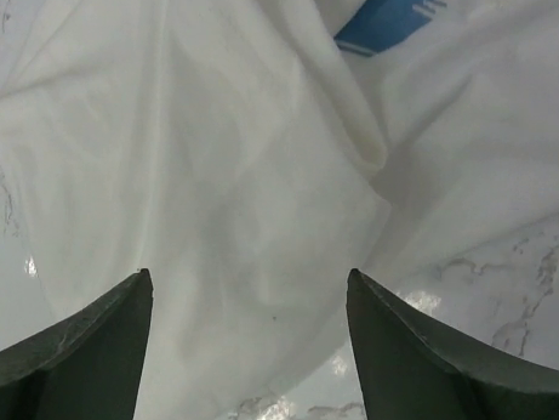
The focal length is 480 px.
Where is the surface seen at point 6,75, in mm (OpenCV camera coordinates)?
(-160, -79, 270)

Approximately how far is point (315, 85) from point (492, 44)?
60mm

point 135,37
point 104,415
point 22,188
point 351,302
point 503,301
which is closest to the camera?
point 104,415

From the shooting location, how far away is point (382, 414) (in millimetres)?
111

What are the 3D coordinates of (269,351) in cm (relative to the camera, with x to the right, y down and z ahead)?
(-0.4, 5.4, 17.9)

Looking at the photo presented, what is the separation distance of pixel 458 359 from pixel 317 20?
0.115 metres

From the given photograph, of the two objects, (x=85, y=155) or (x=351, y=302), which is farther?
(x=85, y=155)

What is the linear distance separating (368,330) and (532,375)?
2.16 inches

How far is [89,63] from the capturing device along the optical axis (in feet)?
0.720

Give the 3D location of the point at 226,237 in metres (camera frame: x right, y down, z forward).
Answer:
(-0.020, 0.010, 0.176)

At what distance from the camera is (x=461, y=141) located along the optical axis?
16.9 centimetres

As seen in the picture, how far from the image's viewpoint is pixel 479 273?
0.176m

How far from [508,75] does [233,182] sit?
9.9 cm

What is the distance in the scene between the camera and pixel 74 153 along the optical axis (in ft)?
0.698

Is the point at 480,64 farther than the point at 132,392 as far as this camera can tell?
Yes

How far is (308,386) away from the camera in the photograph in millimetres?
217

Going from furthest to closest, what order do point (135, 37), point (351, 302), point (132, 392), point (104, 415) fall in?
1. point (135, 37)
2. point (351, 302)
3. point (132, 392)
4. point (104, 415)

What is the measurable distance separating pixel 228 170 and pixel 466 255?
93 millimetres

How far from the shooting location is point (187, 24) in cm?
16.7

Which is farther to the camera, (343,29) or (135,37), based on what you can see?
(135,37)

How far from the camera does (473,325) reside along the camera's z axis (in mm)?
180

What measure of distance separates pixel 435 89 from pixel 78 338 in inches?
5.35

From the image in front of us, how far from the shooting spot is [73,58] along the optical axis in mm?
227
